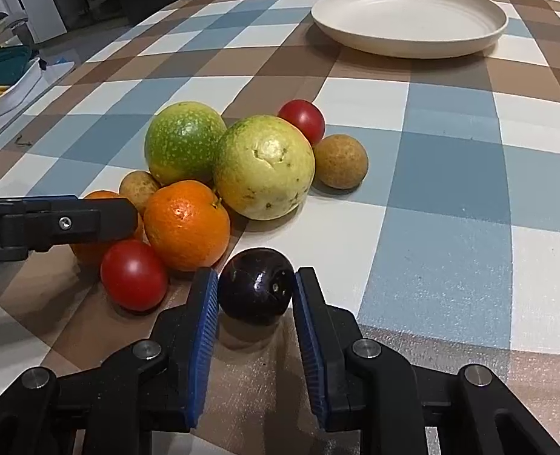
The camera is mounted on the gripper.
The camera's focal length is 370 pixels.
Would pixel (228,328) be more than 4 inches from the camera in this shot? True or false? True
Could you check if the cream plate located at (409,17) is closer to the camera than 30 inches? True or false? True
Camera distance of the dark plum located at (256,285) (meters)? 0.108 meters
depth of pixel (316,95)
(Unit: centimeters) 25.7 centimeters
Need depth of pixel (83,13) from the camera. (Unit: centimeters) 224.5 centimeters
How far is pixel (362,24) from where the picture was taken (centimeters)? 32.6 centimeters
